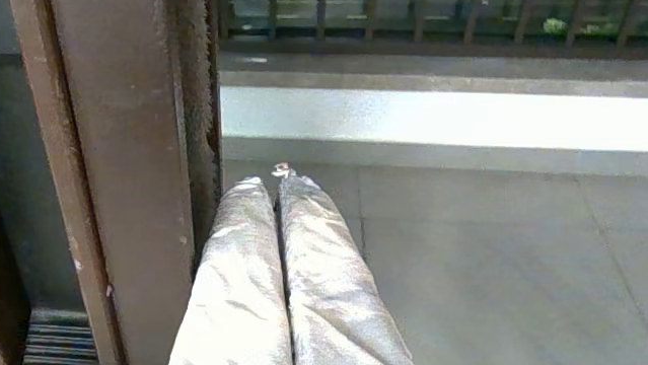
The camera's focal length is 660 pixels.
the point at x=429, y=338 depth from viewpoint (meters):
1.5
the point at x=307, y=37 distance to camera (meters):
2.1
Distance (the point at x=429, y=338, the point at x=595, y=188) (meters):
0.7
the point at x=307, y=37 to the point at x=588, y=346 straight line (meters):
1.1
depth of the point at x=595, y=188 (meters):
1.9
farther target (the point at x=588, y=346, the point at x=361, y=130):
point at x=361, y=130
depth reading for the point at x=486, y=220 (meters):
1.8
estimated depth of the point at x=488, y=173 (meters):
1.9
